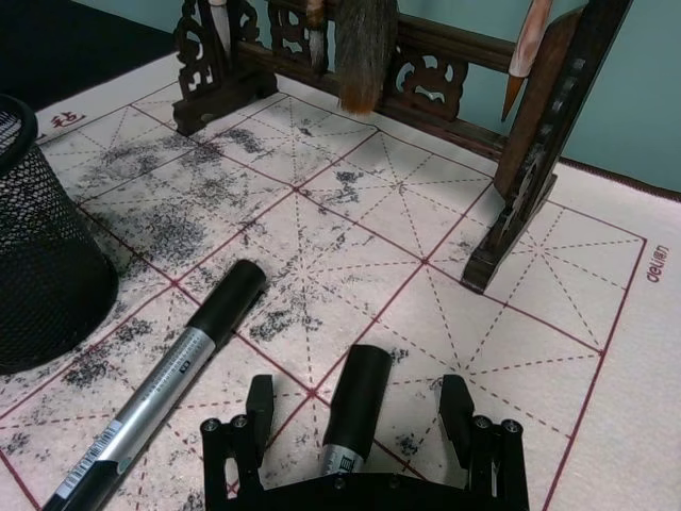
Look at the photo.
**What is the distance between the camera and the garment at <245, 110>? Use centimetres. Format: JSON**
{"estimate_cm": null}

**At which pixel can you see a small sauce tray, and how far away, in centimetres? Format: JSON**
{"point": null, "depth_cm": null}

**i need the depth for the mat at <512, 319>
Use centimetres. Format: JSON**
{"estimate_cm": 21.5}

